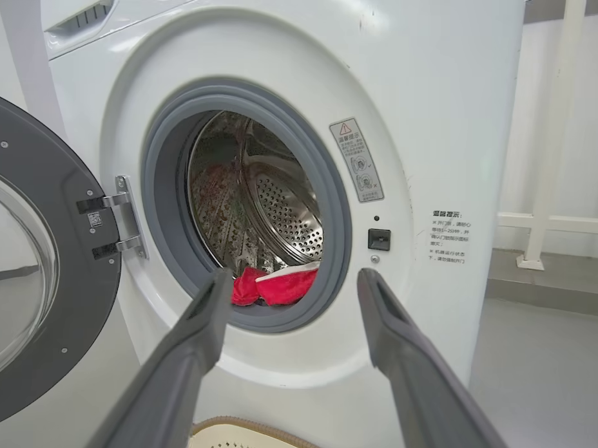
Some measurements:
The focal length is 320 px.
Pixel (x=192, y=161) has a depth from the camera of 0.51 m.
From pixel (x=377, y=438) to pixel (x=582, y=135) it is 1.03 m.
From the look of it, pixel (x=35, y=128) is 0.38 m from the camera.
Taking depth into account, pixel (x=35, y=128) and pixel (x=423, y=207) are 0.47 m apart.
Checking pixel (x=201, y=308) against pixel (x=595, y=44), the farther from the camera turns out to be pixel (x=595, y=44).
In this photo, of pixel (x=582, y=135) and pixel (x=377, y=438), the more distant one is pixel (x=582, y=135).
Pixel (x=423, y=207) lies at roughly 0.28 m from the camera.
As the crow flies, pixel (x=201, y=308) to pixel (x=192, y=161) is 0.47 m.
